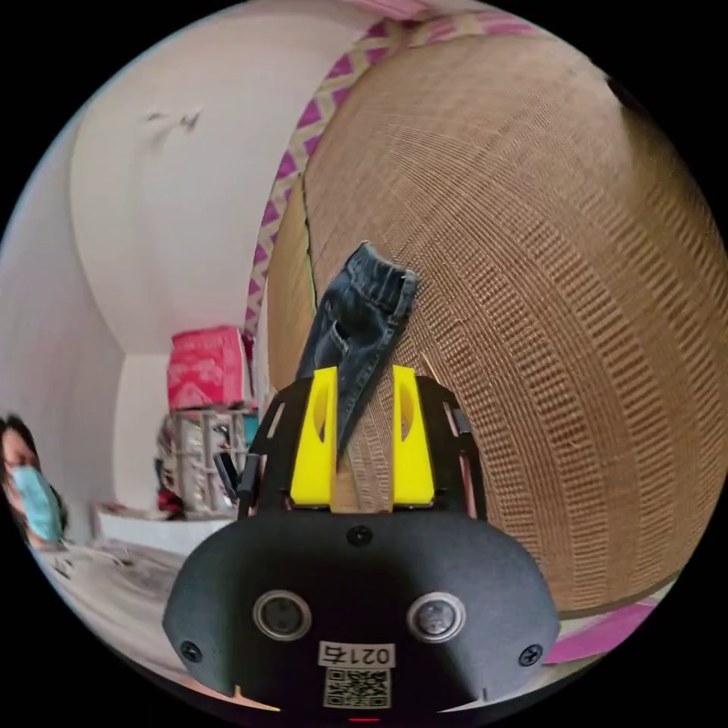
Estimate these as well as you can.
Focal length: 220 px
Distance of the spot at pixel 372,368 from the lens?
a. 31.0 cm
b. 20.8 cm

a

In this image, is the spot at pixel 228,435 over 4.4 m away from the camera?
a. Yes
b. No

b

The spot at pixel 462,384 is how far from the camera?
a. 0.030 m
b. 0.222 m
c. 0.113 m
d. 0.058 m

b

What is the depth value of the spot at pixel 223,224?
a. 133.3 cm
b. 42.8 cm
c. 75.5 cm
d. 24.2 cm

a

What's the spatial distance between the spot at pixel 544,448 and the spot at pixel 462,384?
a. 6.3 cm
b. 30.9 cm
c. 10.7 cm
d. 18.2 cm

c

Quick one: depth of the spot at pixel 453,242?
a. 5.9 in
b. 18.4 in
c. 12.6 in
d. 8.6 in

d

